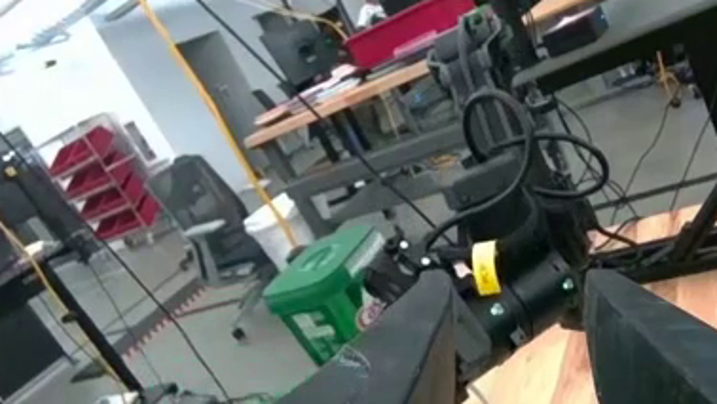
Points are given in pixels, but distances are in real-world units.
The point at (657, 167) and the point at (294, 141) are 1.9 m apart.
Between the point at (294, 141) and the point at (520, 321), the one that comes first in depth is the point at (520, 321).
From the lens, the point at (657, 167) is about 2.7 m away.
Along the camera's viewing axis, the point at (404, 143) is 2.8 m out.
